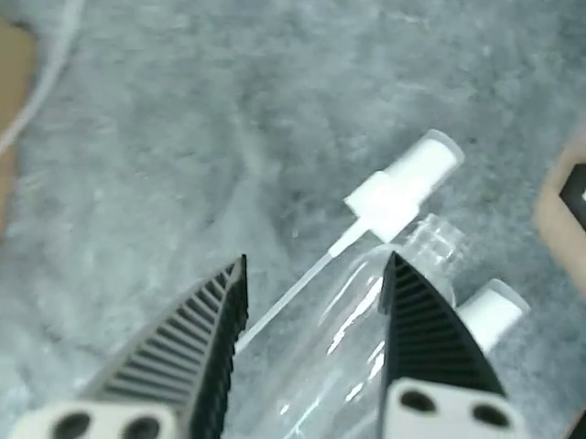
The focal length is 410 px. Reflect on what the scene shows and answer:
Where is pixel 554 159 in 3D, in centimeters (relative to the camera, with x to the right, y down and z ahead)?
(9.7, -2.4, 15.3)

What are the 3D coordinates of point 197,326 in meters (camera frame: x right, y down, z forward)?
(-0.023, 0.025, 0.099)

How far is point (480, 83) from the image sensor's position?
0.496ft

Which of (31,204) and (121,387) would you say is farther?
(31,204)

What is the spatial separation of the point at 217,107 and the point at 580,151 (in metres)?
0.138

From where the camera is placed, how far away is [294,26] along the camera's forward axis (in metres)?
0.156

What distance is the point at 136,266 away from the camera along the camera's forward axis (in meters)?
0.180

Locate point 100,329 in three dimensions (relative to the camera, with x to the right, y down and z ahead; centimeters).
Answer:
(-8.7, 4.8, 18.7)

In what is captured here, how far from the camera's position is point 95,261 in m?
0.182

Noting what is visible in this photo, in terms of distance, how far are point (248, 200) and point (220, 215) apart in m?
0.014

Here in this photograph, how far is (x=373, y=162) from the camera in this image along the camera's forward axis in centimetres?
16.0

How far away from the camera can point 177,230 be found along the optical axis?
0.573ft

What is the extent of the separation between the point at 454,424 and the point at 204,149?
0.437ft

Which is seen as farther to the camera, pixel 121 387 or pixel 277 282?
pixel 277 282

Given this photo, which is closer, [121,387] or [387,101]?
[121,387]

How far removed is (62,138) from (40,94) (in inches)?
0.78

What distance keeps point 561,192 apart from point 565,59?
4.7cm

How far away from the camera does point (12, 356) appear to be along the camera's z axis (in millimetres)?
195

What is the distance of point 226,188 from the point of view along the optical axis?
16.9cm

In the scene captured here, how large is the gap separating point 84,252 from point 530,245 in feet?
0.603

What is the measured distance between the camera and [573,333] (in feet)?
0.528
